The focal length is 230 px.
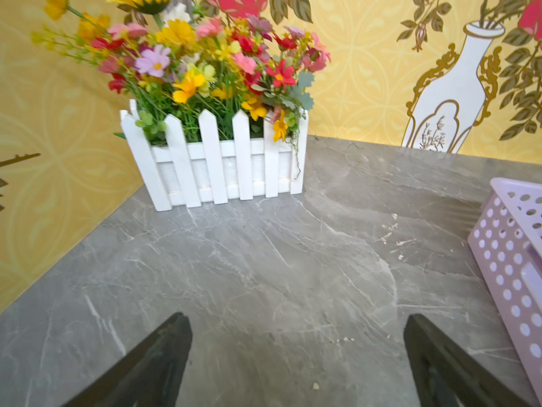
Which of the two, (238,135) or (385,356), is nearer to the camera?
(385,356)

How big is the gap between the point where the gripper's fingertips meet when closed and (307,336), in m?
0.119

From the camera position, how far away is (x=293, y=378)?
0.176 meters

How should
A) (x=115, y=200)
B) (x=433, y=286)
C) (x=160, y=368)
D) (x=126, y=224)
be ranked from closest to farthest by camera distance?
(x=160, y=368) < (x=433, y=286) < (x=126, y=224) < (x=115, y=200)

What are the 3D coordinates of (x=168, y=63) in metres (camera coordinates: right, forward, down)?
(-0.087, 0.204, -0.113)

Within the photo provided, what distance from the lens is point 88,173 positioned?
1.111 ft

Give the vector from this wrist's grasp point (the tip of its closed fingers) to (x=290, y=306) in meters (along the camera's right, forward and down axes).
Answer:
(0.009, 0.121, 0.043)

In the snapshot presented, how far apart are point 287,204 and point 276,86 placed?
0.151m

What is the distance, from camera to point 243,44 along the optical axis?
0.249m

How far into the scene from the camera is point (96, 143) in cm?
34.4

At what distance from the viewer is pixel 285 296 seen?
22.4 centimetres

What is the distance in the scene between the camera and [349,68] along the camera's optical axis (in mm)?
431

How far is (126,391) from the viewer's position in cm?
7.0

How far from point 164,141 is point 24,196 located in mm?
161

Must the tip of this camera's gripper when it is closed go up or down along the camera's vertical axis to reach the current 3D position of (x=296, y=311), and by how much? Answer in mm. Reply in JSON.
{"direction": "down", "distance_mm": 46}

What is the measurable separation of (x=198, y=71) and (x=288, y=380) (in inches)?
10.62

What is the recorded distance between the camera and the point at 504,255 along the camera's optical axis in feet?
0.652

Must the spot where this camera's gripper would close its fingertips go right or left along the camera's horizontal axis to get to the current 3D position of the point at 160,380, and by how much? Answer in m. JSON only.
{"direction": "left", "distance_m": 0.049}

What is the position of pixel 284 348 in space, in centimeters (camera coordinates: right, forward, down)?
(1.2, 19.1, 11.2)

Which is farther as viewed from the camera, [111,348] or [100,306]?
[100,306]

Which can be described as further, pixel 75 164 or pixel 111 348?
pixel 75 164

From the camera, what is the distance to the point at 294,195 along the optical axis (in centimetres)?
33.8

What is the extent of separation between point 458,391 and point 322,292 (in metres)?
0.166

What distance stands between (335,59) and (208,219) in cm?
37.3

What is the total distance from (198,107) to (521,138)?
2.040ft

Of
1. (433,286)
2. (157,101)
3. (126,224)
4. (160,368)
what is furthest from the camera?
(126,224)

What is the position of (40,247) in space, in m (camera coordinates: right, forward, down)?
(-0.268, 0.297, 0.047)
